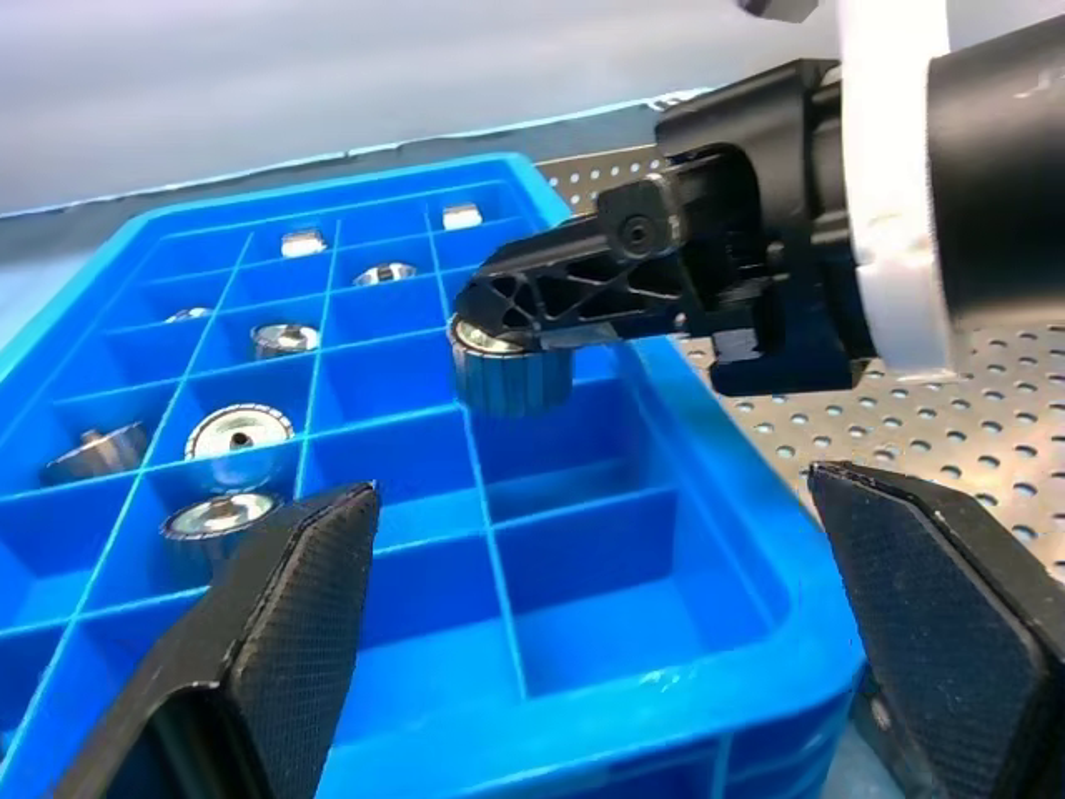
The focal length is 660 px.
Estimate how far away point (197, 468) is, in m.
0.208
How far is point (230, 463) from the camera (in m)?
0.209
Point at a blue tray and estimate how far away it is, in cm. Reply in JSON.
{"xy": [608, 615], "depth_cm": 19.3}
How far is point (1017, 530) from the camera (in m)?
0.214
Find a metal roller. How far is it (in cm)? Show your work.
Position in the image: (501, 378)
Edges: (455, 361), (569, 393)
Size in pixels = √((569 - 455)² + (393 - 361)²) = 118 px
Real size ≈ 3.3 cm
Depth = focal length · real size / size in pixels = 660 · 3.3 / 118 = 18.5 cm
